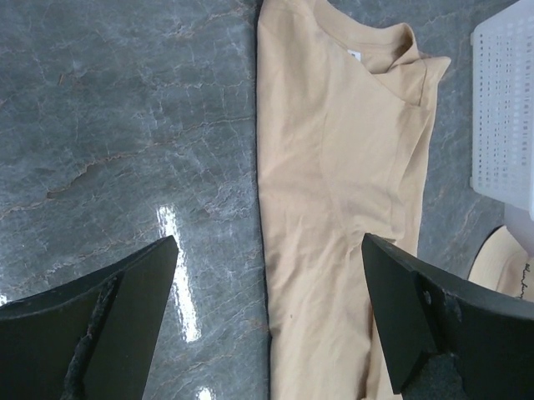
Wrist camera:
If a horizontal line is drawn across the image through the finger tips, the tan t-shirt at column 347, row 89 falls above it.
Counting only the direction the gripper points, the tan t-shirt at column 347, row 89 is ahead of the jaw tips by 23.1 cm.
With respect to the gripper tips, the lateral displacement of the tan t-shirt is 8.3 cm right.
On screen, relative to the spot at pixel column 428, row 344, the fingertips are higher.
